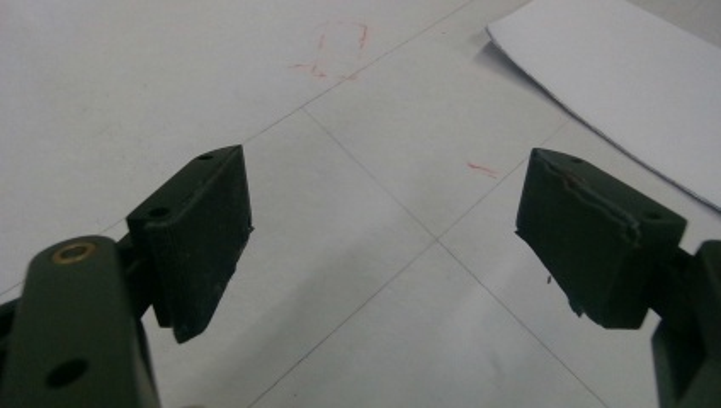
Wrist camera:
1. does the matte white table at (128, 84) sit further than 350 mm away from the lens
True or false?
false
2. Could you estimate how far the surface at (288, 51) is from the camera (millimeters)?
roughly 199 mm
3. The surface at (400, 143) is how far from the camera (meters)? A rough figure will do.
roughly 0.17 m
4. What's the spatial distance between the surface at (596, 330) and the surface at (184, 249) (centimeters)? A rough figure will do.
roughly 14 cm
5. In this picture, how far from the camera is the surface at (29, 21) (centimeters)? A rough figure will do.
roughly 21 cm
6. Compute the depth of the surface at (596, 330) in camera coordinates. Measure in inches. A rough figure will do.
roughly 5 in
